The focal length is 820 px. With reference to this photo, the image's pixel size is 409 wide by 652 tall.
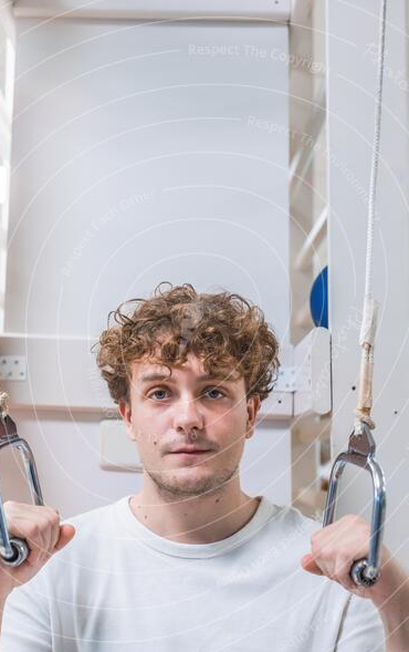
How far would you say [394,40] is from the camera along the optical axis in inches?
32.7

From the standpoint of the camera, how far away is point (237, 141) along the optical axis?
89 centimetres

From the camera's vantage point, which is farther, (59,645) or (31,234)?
(31,234)

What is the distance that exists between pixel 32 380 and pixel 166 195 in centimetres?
24

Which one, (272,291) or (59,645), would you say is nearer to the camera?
(59,645)

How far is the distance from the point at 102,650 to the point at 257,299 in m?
0.38

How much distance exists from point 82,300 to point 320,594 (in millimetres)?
384

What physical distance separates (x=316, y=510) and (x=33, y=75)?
23.4 inches

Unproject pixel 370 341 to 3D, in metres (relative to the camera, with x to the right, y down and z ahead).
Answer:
(0.14, 0.01, 0.69)

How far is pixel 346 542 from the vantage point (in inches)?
24.2

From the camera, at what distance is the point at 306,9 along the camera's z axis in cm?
89

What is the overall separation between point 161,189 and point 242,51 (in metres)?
0.18

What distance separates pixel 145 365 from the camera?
741mm

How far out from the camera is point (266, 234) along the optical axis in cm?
88

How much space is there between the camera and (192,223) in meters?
0.88

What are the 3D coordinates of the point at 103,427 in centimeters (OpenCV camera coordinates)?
(-11, 11, 87)

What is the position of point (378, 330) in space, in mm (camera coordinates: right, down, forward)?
(167, 4, 788)

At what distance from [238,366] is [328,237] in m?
0.16

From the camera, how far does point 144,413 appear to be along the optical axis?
2.41 feet

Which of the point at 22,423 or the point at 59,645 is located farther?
the point at 22,423

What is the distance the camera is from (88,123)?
35.4 inches
